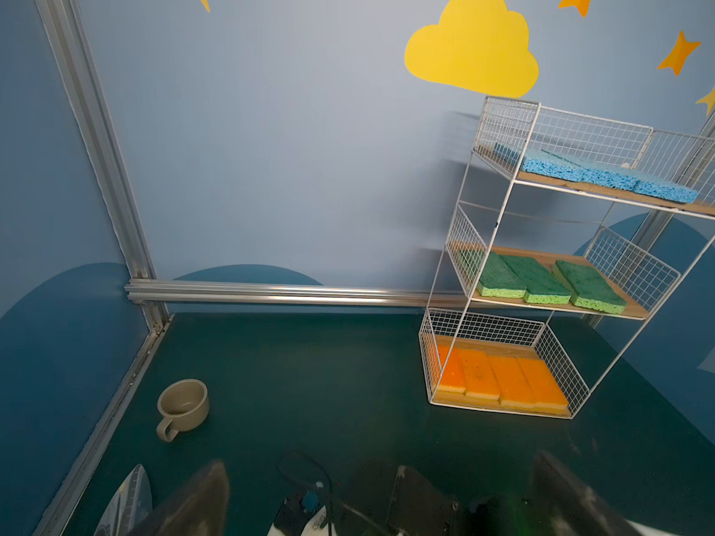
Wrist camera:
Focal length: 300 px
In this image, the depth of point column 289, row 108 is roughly 53.3 cm.
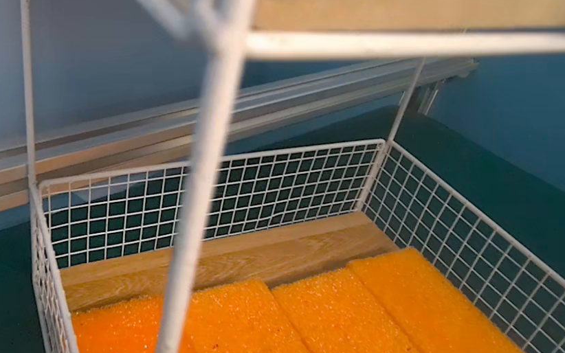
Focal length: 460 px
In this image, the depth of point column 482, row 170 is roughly 57.1 cm.
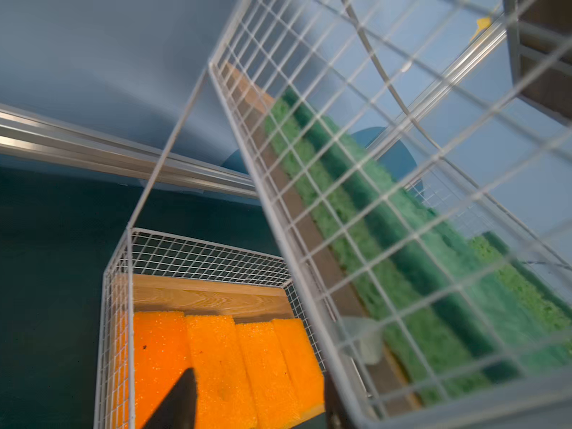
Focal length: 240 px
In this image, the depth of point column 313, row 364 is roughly 35.4 cm.
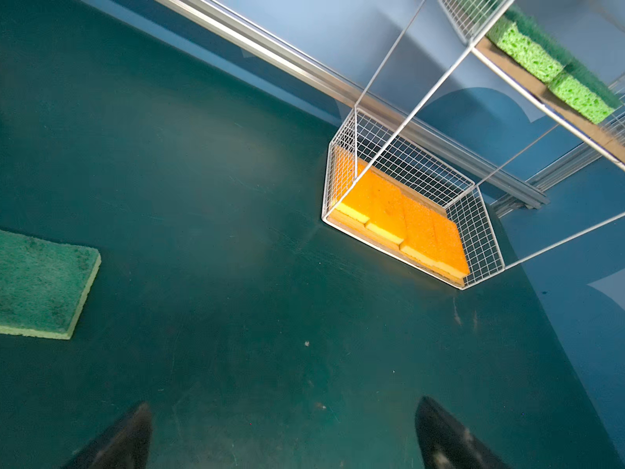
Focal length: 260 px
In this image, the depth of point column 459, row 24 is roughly 25.7 cm.
